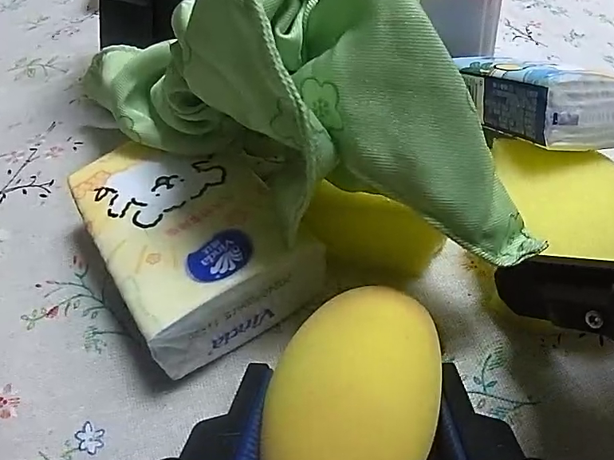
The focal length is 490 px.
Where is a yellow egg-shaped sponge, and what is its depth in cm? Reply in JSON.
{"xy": [353, 423], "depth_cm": 8.9}
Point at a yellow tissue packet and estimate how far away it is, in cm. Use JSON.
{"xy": [186, 248], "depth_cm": 12.2}
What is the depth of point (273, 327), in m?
0.138
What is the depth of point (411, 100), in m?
0.092
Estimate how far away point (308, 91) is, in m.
0.092
